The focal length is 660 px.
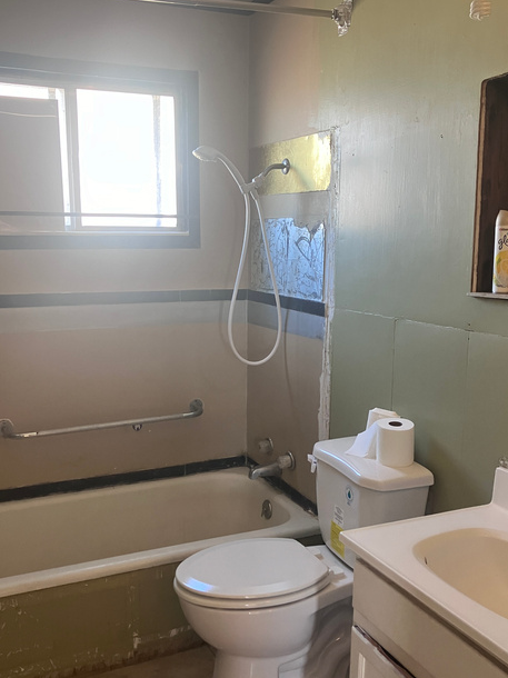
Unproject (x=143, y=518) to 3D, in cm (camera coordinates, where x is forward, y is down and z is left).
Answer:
(283, 78, 48)

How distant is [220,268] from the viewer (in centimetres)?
298

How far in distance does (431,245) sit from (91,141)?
156cm

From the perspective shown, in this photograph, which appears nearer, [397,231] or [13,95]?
[397,231]

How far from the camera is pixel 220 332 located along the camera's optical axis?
9.89 ft

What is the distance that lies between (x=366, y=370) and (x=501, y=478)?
2.10 feet

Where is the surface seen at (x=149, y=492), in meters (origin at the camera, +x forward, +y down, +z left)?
(2.84, 0.67, 0.46)

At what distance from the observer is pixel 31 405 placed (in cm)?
270

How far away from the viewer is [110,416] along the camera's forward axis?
285 cm

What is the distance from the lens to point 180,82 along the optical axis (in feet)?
9.24

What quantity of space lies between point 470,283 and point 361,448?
1.92ft

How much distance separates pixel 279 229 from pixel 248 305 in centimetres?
46

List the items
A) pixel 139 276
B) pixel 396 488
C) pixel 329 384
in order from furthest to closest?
pixel 139 276
pixel 329 384
pixel 396 488

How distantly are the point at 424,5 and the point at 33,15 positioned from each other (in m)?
1.50

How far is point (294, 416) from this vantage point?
268 centimetres

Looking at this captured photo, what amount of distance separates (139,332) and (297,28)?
1.35 meters

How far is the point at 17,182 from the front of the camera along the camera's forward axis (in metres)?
2.59

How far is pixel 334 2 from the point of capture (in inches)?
89.0

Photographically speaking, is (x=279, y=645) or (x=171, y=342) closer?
(x=279, y=645)

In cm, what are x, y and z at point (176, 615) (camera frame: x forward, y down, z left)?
(228, 97, 27)

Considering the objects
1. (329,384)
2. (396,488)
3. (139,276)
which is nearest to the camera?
(396,488)

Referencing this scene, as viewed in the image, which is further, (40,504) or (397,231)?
(40,504)

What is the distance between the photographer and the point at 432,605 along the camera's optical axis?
3.96 feet
